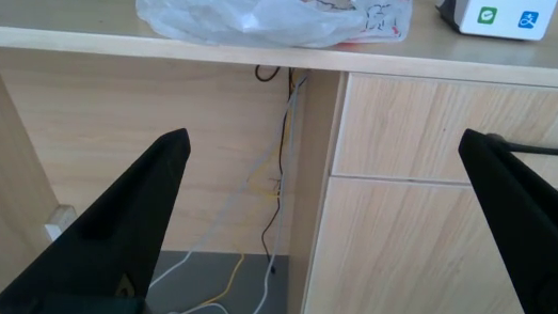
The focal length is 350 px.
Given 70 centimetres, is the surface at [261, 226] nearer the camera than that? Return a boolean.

False

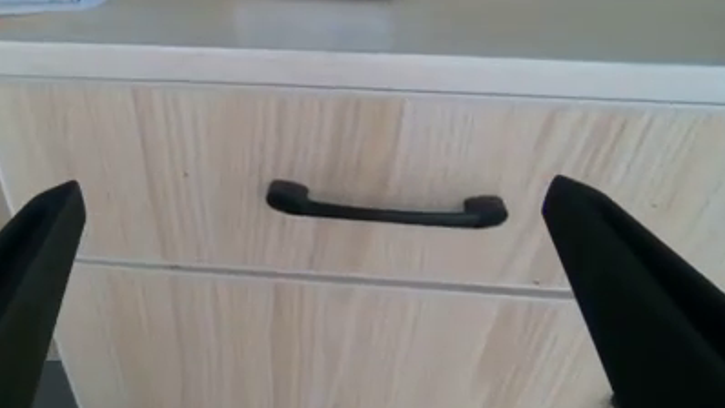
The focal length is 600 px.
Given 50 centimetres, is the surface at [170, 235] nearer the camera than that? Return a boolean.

True

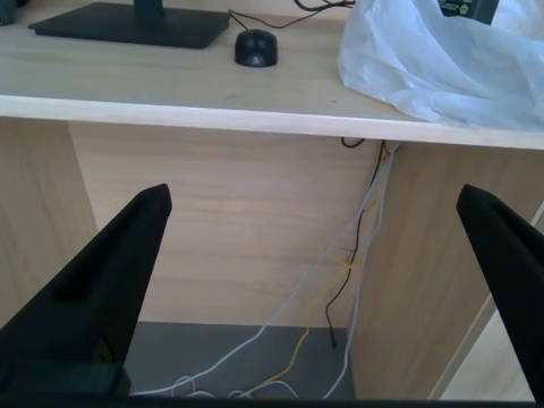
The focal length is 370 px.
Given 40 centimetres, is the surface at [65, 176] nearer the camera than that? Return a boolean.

False

